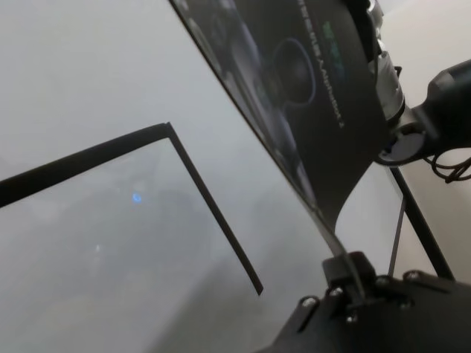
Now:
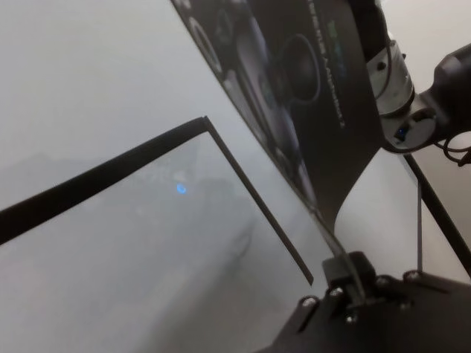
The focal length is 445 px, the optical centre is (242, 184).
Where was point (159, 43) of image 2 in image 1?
[127, 47]
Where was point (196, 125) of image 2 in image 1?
[156, 131]
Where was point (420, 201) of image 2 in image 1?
[403, 213]
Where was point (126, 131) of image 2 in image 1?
[75, 134]
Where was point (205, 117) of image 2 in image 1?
[168, 123]
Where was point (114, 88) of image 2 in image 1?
[69, 91]
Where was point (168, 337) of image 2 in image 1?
[89, 339]
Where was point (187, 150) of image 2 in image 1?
[141, 155]
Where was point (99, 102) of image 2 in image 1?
[50, 104]
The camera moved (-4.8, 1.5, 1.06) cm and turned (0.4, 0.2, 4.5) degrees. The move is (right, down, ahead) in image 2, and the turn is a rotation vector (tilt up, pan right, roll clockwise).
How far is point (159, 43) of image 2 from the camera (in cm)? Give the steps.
In image 1: (127, 47)
Lens distortion: small
With the camera's turn undone = (127, 47) rotated by (-0.4, -0.2, -4.5) degrees = (115, 60)
Parallax in x = 115 - 159 = -44 px
Pixels from centre = 115 - 242 = -127 px
Depth = (focal length · move right - pixels from centre · move ahead) / parallax = (445 · (-4.8) - (-127) · 1.06) / (-44) = (-2136 - (-134.62)) / (-44) = -2001.38 / (-44) = 45.5 cm
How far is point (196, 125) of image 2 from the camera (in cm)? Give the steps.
In image 1: (156, 131)
Lens distortion: small
With the camera's turn undone = (156, 131) rotated by (-0.4, -0.2, -4.5) degrees = (151, 141)
Parallax in x = 151 - 196 = -45 px
Pixels from centre = 151 - 242 = -91 px
Depth = (focal length · move right - pixels from centre · move ahead) / parallax = (445 · (-4.8) - (-91) · 1.06) / (-45) = (-2136 - (-96.46)) / (-45) = -2039.54 / (-45) = 45.3 cm
